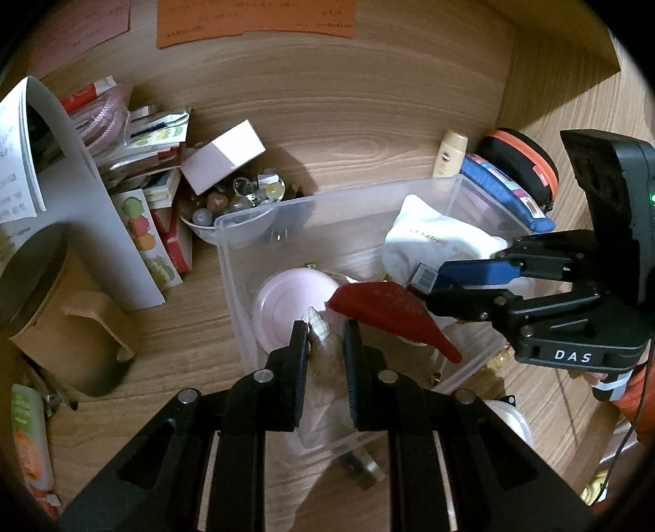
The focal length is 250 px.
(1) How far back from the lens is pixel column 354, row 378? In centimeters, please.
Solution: about 8.0 cm
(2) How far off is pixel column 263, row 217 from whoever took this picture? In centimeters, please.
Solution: about 18.0 cm
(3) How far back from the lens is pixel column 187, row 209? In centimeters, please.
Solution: about 19.7 cm
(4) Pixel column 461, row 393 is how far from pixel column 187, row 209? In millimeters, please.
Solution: about 232 mm
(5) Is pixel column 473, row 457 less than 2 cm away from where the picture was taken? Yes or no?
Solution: no
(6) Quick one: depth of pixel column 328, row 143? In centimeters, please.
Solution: about 28.8 cm
